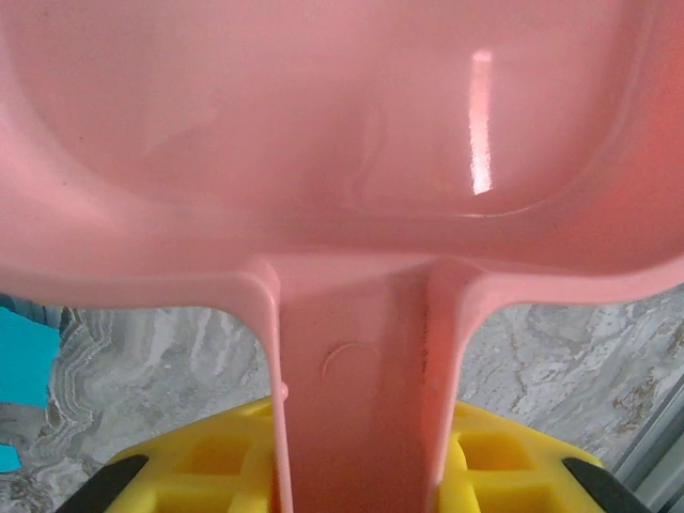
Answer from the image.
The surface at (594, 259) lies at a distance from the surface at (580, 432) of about 17.9 cm.
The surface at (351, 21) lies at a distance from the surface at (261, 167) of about 3.3 cm.
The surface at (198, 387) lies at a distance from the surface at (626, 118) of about 16.8 cm.
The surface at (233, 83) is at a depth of 8.0 cm.
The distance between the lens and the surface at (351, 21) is 7.9 cm.
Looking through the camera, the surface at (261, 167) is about 8.5 cm away.
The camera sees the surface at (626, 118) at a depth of 8.4 cm.
